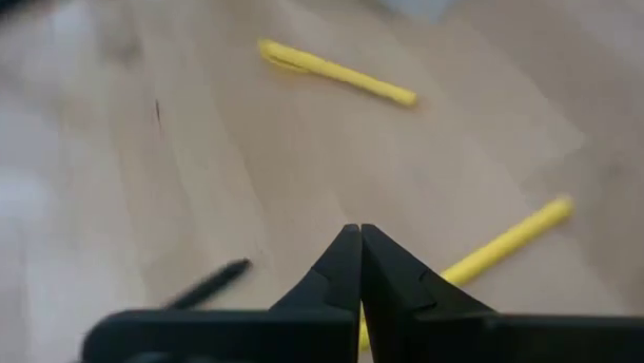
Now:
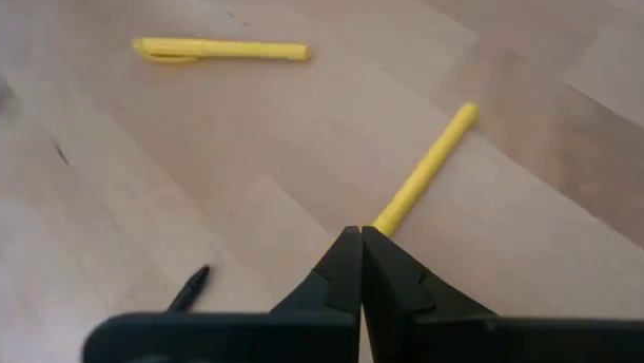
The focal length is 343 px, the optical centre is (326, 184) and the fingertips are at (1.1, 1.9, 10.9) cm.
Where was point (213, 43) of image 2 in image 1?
[330, 65]
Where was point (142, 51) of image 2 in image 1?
[264, 51]
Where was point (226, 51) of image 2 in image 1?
[339, 74]
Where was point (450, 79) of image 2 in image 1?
[547, 172]
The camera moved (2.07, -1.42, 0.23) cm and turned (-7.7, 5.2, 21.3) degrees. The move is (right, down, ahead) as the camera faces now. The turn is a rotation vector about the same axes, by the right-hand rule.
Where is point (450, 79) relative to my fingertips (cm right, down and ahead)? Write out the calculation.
Match in image 1: (547, 172)
Lens distortion: small
With the camera's turn undone = (547, 172) rotated by (7.7, -5.2, -21.3) degrees = (484, 55)
Parallax in x = 484 − 450 = 34 px
Pixels from centre = 484 − 326 = 158 px
Depth = (focal length × move right − pixels from centre × move ahead) ÷ parallax = (343 × 2.07 − 158 × 0.23) ÷ 34 = (710.01 − 36.34) ÷ 34 = 673.67 ÷ 34 = 19.8 cm
Right of the camera = (x − centre x) × depth ÷ focal length = (450 − 326) × 19.8 ÷ 343 = 7.2 cm
Down from the camera = (y − centre y) × depth ÷ focal length = (79 − 184) × 19.8 ÷ 343 = -6.1 cm
From the fingertips = (right, down, depth) − fingertips = (7.2, -6.1, 19.8) − (1.1, 1.9, 10.9) = (6.1, -8.0, 8.9) cm
Is that point where the fingertips would close? no
